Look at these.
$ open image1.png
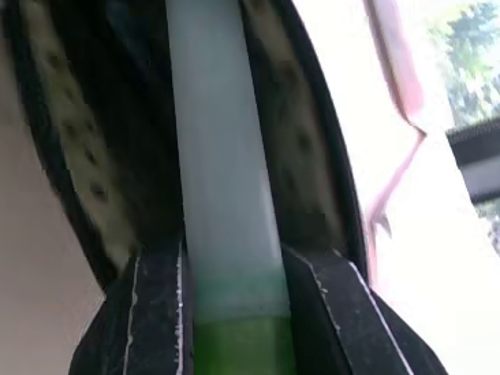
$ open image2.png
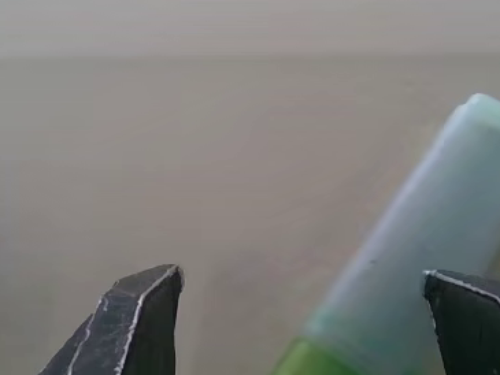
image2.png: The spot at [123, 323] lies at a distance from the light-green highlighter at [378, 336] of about 0.051m.
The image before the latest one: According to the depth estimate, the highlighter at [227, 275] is 0.087m from the camera.
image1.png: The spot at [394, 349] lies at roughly 0.068m from the camera.
